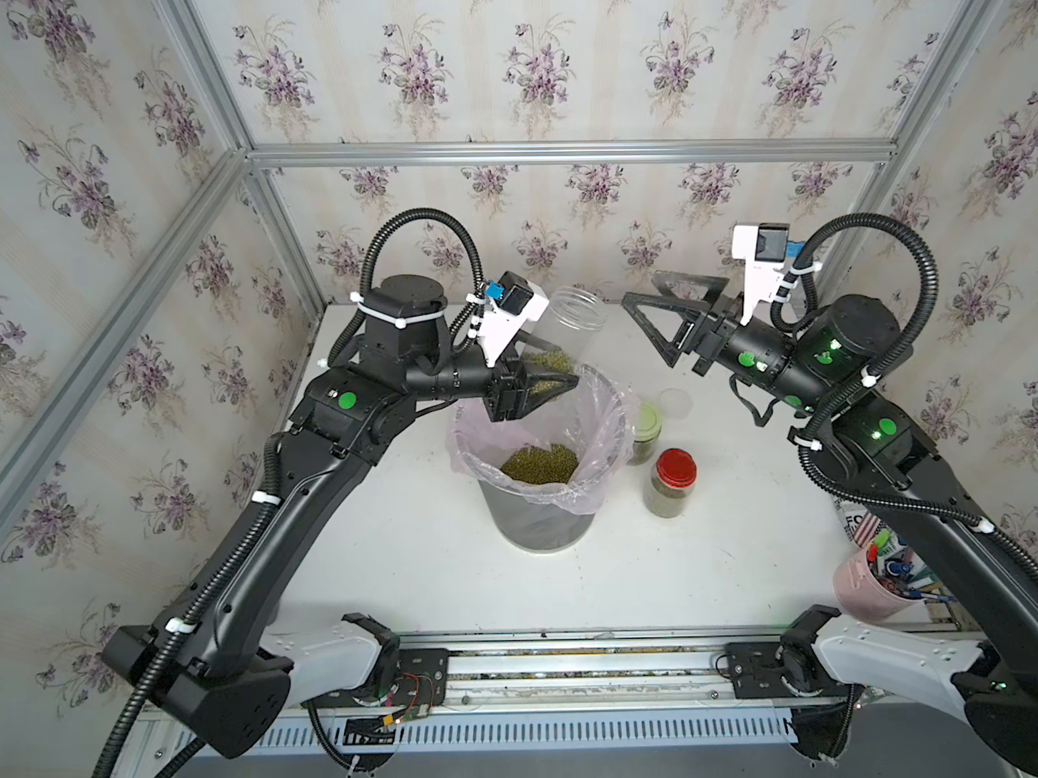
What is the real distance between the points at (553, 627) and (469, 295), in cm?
56.9
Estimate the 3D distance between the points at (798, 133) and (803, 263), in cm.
64.7
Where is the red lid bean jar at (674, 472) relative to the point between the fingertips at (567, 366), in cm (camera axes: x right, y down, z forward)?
17.3, 17.3, 22.2
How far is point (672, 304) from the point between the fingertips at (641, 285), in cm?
7.2
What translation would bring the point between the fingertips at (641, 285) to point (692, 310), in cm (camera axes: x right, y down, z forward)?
3.2, 3.2, -7.8
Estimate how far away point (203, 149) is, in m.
0.864
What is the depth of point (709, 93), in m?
0.926
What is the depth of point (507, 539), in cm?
87.5
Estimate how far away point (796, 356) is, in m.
0.481
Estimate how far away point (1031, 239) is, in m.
0.742
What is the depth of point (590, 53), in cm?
87.4
